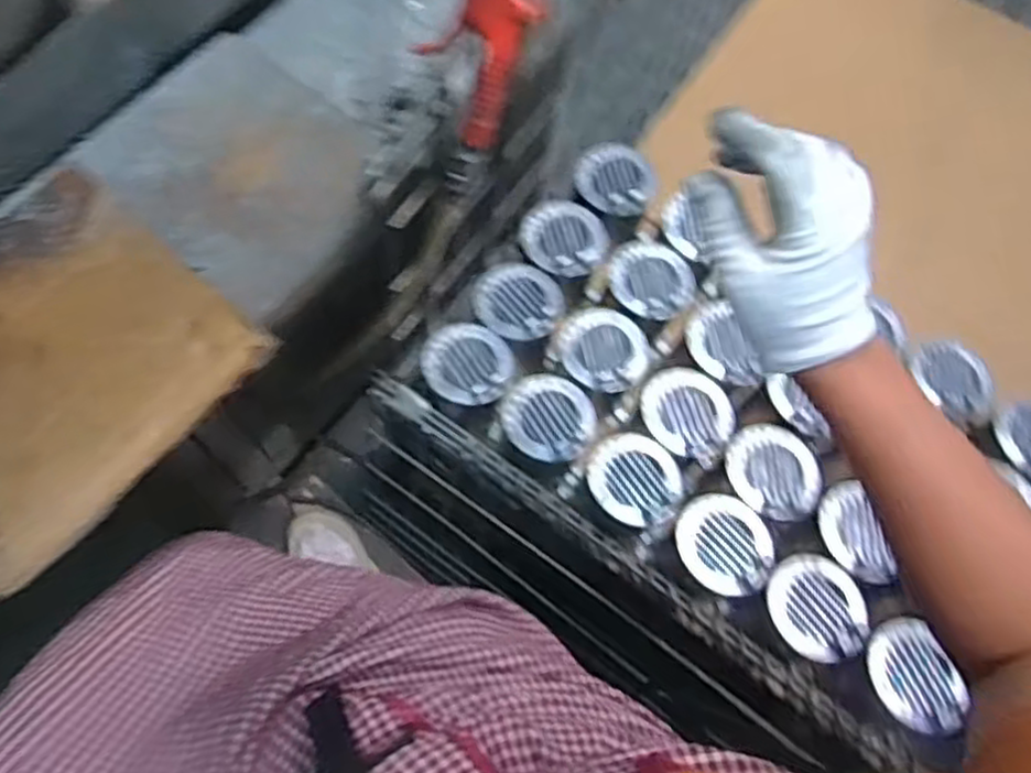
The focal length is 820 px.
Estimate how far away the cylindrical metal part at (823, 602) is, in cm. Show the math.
Endpoints: (816, 555), (817, 663)
Physical span ≈ 9.9 cm
Apparent span = √((817 - 816)² + (663 - 555)²) = 108 px
Distance = focal length · physical span / apparent span = 820 · 9.9 / 108 = 75.2 cm
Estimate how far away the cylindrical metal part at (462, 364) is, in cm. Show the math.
Endpoints: (418, 364), (518, 364)
Physical span ≈ 10.2 cm
Apparent span = 518 - 418 = 100 px
Distance = focal length · physical span / apparent span = 820 · 10.2 / 100 = 83.6 cm
